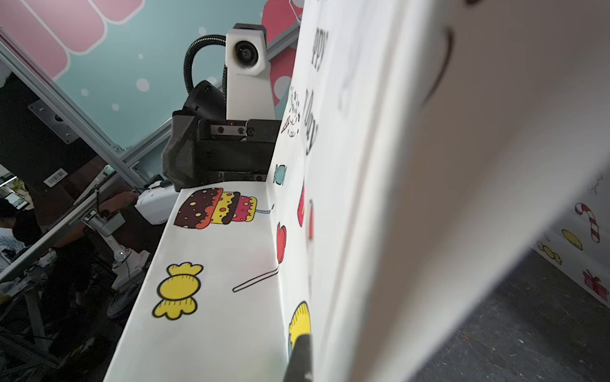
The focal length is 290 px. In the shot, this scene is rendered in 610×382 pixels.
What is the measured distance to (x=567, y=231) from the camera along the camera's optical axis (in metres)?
0.330

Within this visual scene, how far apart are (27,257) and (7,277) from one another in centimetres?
6.0

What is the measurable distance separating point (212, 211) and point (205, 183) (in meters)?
0.064

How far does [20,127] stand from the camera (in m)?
0.723

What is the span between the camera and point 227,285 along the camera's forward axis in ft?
0.448

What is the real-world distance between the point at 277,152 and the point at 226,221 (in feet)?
0.228

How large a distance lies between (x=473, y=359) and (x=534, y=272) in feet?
0.506

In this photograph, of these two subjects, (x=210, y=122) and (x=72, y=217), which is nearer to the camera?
(x=210, y=122)

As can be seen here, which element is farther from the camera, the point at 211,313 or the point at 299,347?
the point at 211,313

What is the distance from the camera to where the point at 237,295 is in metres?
0.133

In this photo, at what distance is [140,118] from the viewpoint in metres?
0.706

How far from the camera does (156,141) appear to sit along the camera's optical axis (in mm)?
714

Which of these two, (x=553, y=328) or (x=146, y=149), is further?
(x=146, y=149)

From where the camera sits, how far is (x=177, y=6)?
0.631m

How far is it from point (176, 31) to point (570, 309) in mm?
837

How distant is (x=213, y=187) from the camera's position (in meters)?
0.228

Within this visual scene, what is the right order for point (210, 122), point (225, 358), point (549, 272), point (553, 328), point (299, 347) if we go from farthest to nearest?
point (549, 272) → point (553, 328) → point (210, 122) → point (225, 358) → point (299, 347)

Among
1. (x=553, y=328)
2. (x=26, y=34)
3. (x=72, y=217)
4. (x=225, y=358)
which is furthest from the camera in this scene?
(x=72, y=217)

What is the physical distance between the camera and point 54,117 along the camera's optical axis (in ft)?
2.520

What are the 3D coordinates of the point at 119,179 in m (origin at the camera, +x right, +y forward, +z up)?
(-0.530, 0.841, 0.030)

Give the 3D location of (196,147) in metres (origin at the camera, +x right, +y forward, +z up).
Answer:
(-0.094, 0.253, 0.035)

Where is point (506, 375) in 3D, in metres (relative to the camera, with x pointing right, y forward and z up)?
(0.254, 0.349, -0.217)

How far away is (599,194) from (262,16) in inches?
26.08
